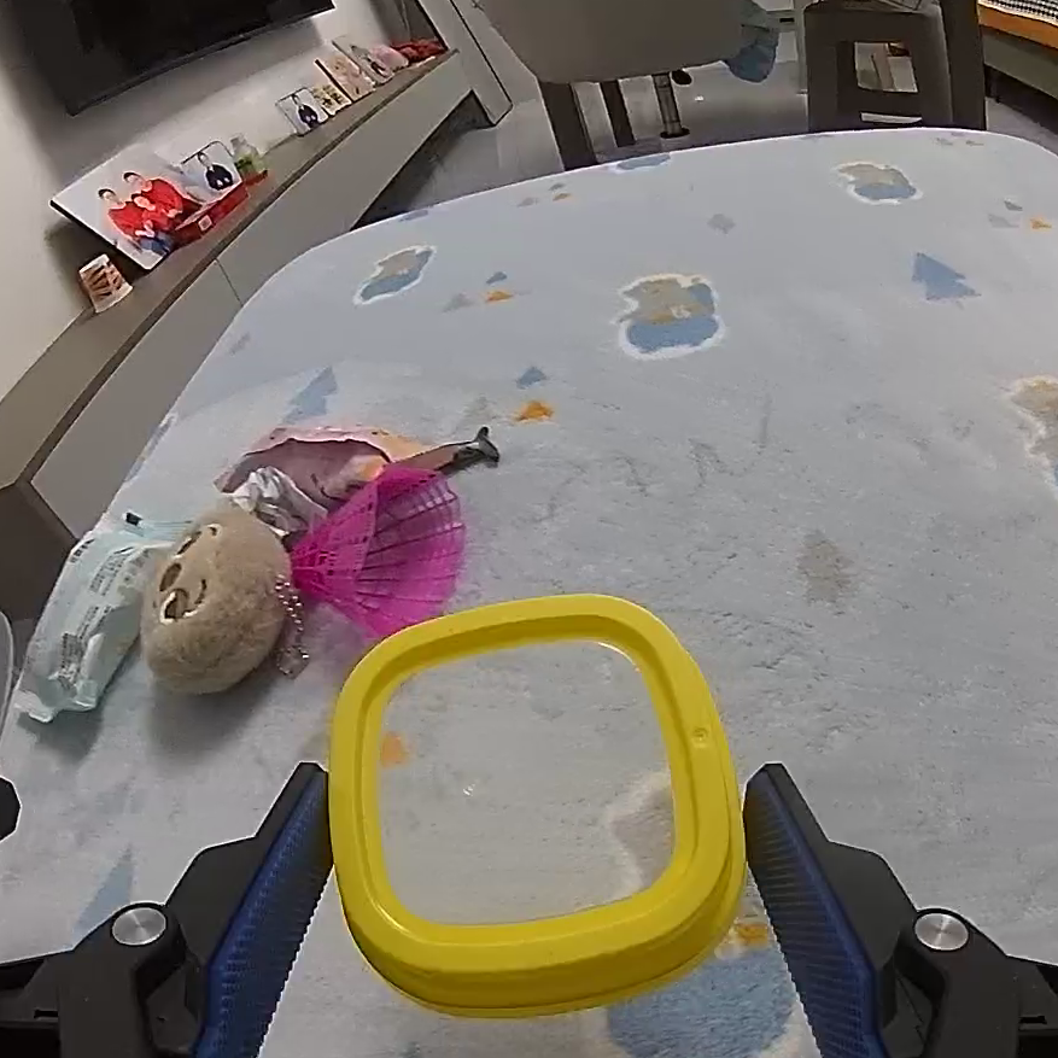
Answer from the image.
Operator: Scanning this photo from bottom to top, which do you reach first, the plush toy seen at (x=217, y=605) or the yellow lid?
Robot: The yellow lid.
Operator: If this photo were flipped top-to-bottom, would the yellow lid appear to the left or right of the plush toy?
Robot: Right.
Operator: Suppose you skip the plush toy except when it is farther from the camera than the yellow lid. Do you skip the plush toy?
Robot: No.
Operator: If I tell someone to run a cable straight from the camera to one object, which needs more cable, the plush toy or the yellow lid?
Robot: The plush toy.
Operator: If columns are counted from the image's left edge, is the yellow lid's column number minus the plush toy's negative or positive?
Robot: Positive.
